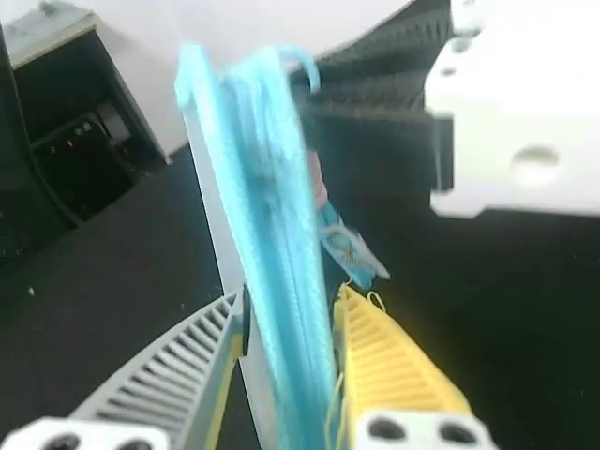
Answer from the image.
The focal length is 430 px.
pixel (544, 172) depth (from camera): 9.0 cm.
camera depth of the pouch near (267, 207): 12.8 cm.
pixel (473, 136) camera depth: 9.1 cm.
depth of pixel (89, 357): 37.7 cm.
